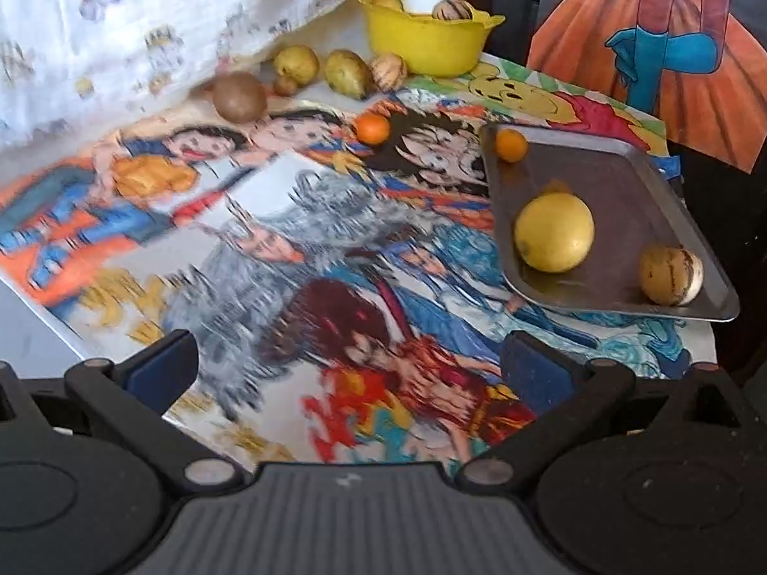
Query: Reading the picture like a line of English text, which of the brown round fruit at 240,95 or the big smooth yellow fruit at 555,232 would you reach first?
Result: The brown round fruit.
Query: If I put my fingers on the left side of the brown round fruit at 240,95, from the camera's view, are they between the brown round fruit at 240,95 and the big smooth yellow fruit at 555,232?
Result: No.
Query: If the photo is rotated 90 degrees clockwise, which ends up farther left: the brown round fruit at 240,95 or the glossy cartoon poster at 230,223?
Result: The glossy cartoon poster.
